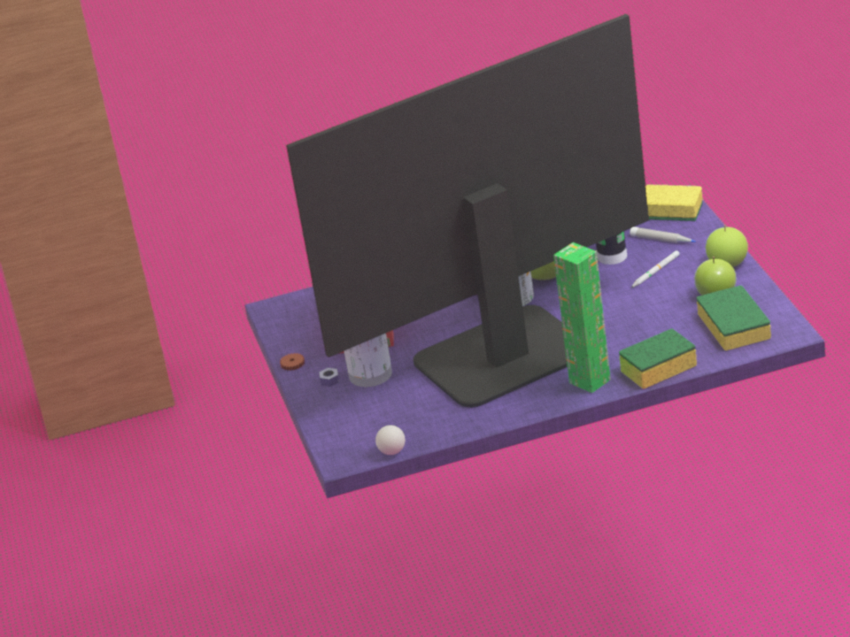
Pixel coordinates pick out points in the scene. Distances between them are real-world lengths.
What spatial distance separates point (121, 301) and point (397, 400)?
1.45m

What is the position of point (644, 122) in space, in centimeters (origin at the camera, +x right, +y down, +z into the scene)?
(52.3, -46.8, 549.6)

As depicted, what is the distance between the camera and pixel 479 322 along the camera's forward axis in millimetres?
3391

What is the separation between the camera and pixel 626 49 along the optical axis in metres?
3.18

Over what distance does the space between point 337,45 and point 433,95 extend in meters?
3.08

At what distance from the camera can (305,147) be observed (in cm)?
297.8

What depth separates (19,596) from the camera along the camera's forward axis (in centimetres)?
427.2

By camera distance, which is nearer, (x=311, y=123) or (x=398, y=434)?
(x=398, y=434)

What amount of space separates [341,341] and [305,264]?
202.3cm

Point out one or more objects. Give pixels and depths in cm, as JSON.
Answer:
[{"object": "box", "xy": [582, 317], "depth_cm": 313.2}]

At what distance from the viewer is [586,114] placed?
3192 mm

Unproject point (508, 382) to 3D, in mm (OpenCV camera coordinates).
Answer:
(117, 90, 3231)

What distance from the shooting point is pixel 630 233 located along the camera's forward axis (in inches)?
138.98

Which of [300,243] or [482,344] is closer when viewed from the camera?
[482,344]

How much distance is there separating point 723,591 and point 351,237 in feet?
4.15

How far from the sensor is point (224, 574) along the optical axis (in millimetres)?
4244

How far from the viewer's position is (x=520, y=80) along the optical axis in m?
3.11

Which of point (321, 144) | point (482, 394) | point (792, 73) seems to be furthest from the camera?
point (792, 73)
